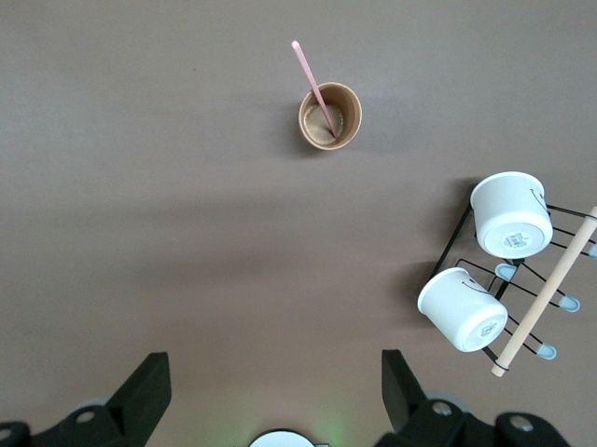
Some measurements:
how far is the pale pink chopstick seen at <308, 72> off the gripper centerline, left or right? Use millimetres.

Right by 22 millimeters

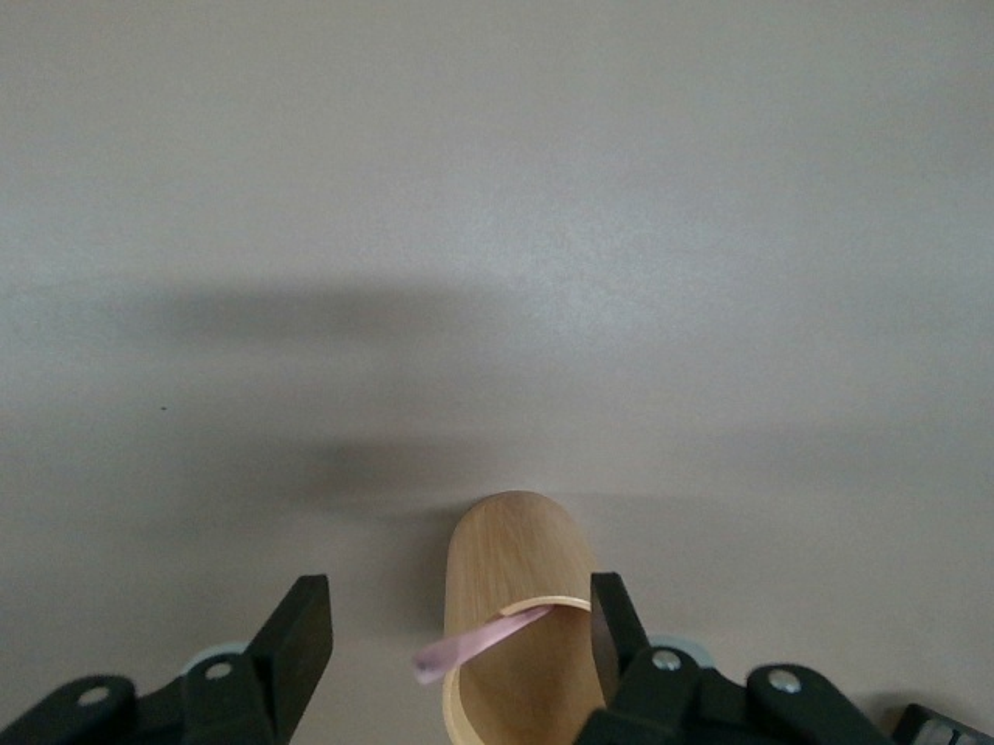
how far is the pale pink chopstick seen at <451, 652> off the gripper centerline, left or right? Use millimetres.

Left by 7 millimeters

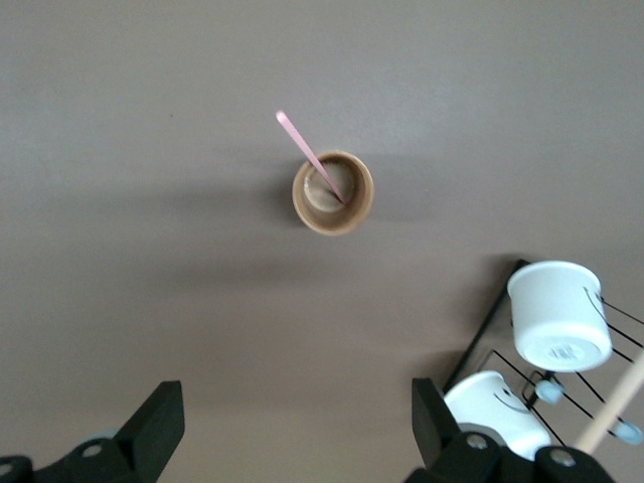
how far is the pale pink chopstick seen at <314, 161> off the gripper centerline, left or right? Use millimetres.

Right by 3 millimeters

